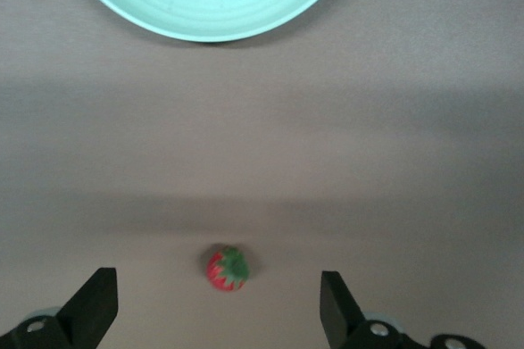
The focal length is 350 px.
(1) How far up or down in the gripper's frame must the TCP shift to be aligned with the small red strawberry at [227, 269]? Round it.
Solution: Down 3 cm.
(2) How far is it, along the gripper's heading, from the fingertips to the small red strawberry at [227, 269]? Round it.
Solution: 9 cm.
